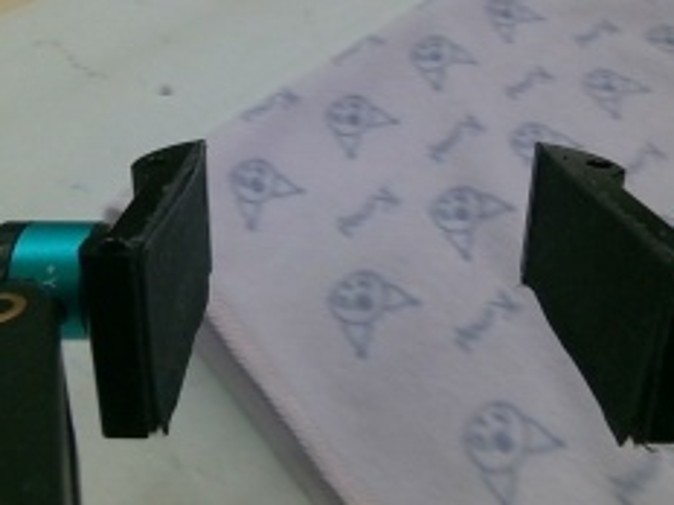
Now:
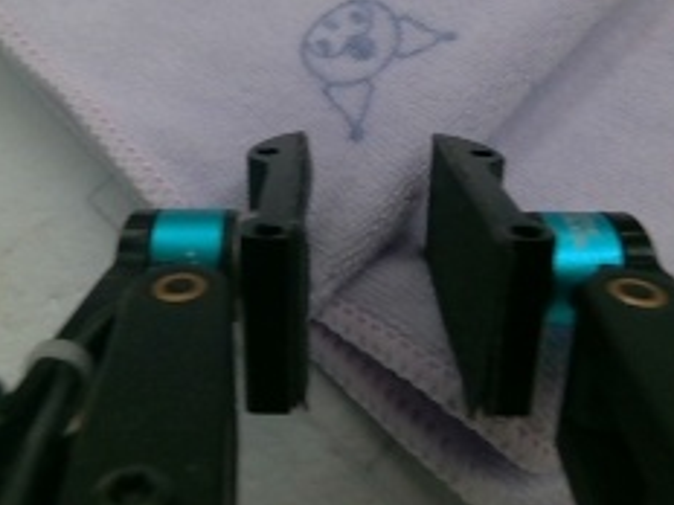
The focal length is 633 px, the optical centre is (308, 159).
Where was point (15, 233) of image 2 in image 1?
out of view
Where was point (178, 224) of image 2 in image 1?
on the gripper
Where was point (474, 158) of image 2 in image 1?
on the gripper
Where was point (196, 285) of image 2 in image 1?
on the gripper
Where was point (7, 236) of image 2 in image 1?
out of view
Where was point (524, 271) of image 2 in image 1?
on the gripper
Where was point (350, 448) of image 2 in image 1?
out of view
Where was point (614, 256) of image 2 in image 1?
on the gripper
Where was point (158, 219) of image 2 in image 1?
on the gripper
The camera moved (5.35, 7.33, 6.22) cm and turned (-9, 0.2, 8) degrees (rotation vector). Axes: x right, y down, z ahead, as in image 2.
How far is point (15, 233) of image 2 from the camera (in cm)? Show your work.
Match in image 1: out of view, so can't triangulate
Depth by eye ≈ 12.3 cm
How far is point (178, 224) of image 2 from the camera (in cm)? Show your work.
Match in image 1: it moves with the camera, so can't triangulate
Depth by eye ≈ 8.3 cm
